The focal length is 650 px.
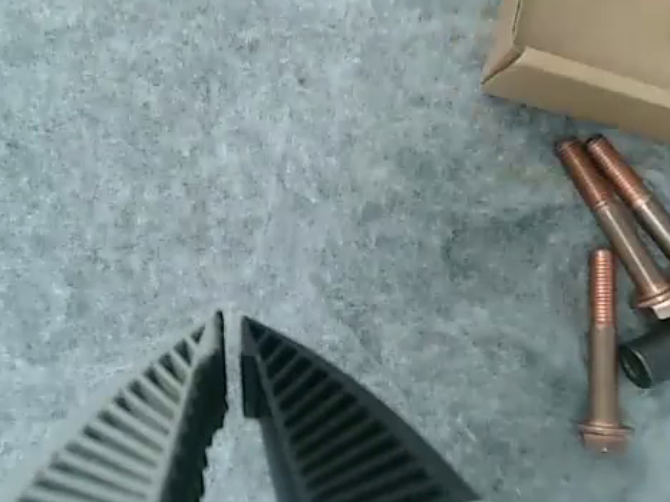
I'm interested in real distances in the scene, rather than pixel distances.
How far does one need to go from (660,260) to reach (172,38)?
0.198m

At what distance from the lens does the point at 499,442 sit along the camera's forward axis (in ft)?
0.791

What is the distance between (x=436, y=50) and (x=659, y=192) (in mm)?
98

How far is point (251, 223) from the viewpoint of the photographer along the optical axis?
241 millimetres

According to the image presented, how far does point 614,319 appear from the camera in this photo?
23.7cm

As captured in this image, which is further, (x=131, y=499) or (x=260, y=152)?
(x=260, y=152)

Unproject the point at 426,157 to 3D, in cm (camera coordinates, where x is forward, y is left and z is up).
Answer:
(24.6, -3.4, 3.5)

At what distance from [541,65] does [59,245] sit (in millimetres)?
181

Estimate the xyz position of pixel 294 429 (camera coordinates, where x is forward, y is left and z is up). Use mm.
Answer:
(102, 6, -28)

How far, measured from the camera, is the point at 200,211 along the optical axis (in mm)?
240

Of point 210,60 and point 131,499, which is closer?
point 131,499

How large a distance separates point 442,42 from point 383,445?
0.189 m

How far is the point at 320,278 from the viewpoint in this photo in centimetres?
24.1

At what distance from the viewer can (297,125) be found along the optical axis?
24.5cm

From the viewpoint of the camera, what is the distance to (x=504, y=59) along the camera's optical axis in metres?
0.229

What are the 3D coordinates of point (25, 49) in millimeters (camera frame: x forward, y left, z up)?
(242, 117, 76)

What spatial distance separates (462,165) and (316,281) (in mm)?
70

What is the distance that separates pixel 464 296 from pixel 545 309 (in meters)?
0.030

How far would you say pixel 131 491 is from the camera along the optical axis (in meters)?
0.087

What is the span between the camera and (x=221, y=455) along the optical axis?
23.5 centimetres
